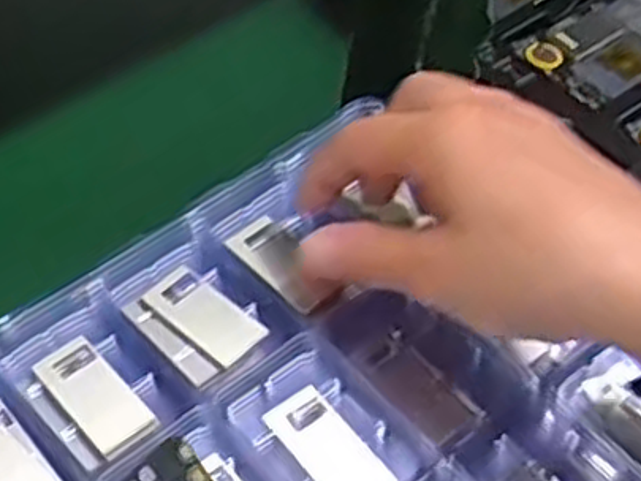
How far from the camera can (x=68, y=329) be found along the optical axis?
343 millimetres

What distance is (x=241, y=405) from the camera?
329 mm

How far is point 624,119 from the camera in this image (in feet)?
1.855

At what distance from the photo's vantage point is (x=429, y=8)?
432 millimetres

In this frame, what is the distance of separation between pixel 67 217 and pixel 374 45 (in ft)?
0.848

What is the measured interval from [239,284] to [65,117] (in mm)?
311

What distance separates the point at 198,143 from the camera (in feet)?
1.947

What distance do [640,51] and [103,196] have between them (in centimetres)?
32.9

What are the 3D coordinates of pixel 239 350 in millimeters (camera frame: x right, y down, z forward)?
(-28, 38, 345)

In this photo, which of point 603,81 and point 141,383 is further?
point 603,81

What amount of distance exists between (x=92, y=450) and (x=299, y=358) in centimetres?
7.8

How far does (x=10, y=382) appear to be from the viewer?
0.326 metres

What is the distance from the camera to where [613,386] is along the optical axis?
35.2cm

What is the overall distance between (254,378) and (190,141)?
11.07 inches

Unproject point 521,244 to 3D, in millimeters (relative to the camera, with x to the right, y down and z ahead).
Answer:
(55, 2, 288)

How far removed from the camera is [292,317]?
13.76 inches

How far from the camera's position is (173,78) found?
60.4 cm

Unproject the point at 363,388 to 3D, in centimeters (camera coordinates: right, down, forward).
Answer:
(1.4, 5.0, 33.5)
